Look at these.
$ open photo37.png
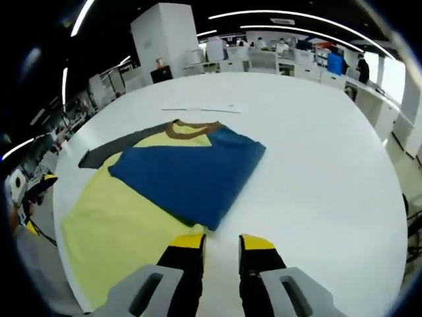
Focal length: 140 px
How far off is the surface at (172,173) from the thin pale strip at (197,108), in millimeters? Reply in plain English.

The vector from the thin pale strip at (197,108) to the surface at (172,173) has a length of 253 millimeters.

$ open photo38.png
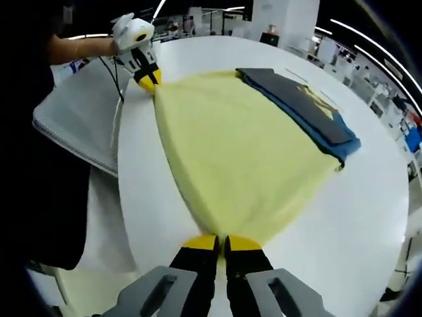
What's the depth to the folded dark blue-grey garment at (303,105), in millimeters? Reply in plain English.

Relative to the camera, the folded dark blue-grey garment at (303,105) sits at a depth of 240 millimeters.

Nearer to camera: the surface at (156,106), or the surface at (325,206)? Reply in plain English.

Of the surface at (156,106) and the surface at (325,206), the one in front from the camera's view is the surface at (325,206).

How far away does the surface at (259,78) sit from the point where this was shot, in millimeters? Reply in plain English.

Seen from the camera, the surface at (259,78) lies at a depth of 286 millimeters.

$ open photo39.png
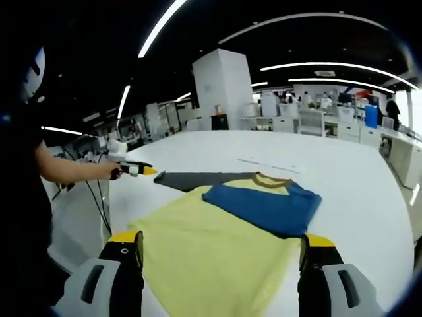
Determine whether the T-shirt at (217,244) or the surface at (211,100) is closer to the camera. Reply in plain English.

Of the surface at (211,100) and the T-shirt at (217,244), the one nearer the lens is the T-shirt at (217,244).

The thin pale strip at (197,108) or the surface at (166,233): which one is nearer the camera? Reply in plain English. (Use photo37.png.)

In the depth comparison of the thin pale strip at (197,108) and the surface at (166,233), the closer one is the surface at (166,233).

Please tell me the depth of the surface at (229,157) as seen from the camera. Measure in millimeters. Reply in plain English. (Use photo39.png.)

By my estimate, the surface at (229,157) is 687 millimeters from the camera.

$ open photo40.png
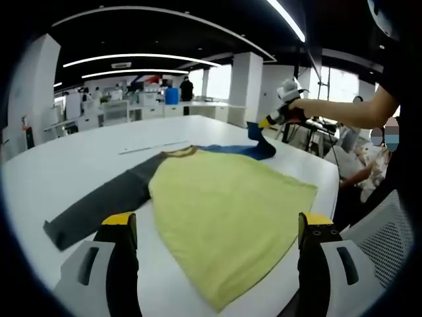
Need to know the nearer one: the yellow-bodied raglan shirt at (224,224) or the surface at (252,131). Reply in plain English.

Looking at the yellow-bodied raglan shirt at (224,224) and the surface at (252,131), the camera sits closer to the yellow-bodied raglan shirt at (224,224).

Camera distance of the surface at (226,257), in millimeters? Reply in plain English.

The surface at (226,257) is at a depth of 161 millimeters.

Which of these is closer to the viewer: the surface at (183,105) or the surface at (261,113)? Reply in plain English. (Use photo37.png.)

Between the surface at (183,105) and the surface at (261,113), the lens is nearest to the surface at (261,113).

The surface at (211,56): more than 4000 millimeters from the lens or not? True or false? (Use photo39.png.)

False.

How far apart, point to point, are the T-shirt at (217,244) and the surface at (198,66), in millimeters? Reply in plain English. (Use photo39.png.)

The Euclidean distance from the T-shirt at (217,244) to the surface at (198,66) measures 3813 millimeters.

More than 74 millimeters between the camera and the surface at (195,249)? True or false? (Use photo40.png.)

True.

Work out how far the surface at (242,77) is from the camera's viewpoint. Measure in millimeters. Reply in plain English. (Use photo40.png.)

Looking through the camera, the surface at (242,77) is about 4114 millimeters away.

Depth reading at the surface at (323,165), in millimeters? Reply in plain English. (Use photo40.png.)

The surface at (323,165) is at a depth of 485 millimeters.

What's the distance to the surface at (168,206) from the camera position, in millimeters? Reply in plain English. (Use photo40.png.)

From the lens, the surface at (168,206) is about 242 millimeters away.

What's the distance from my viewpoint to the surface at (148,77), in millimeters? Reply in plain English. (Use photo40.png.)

From the lens, the surface at (148,77) is about 5298 millimeters away.

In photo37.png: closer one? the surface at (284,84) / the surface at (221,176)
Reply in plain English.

Comparing the surface at (284,84) and the surface at (221,176), the smaller distance from the camera belongs to the surface at (221,176).

